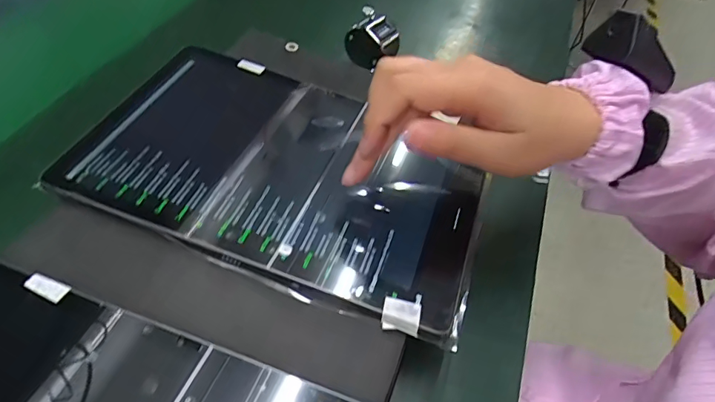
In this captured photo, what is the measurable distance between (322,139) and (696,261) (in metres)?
0.301

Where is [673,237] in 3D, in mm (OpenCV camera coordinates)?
(236, 27, 353)

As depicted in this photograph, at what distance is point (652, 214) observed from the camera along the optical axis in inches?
13.38

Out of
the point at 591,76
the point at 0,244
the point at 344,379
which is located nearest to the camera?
the point at 344,379

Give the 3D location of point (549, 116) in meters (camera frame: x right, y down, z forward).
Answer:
(0.109, -0.048, 0.268)

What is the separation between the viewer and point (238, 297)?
252mm

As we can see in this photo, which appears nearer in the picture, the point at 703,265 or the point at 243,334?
the point at 243,334

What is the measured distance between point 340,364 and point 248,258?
3.03 inches

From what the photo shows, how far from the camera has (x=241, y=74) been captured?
14.49 inches

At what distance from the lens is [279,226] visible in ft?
0.918

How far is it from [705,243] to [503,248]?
0.151 meters

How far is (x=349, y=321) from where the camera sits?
9.94 inches

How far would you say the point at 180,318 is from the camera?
236 millimetres

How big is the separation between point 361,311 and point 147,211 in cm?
13.6

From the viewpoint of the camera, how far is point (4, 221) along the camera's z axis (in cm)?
40.8

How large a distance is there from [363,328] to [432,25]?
46.8 centimetres

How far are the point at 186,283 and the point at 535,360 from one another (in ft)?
1.107

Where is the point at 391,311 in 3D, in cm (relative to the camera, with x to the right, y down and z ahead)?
(1.8, 6.0, 25.6)

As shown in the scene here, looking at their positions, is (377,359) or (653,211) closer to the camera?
(377,359)

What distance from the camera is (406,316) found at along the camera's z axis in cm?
25.5

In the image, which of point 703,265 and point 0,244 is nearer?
point 703,265

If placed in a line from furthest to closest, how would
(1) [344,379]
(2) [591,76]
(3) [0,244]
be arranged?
(3) [0,244], (2) [591,76], (1) [344,379]

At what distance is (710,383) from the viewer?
0.759 feet
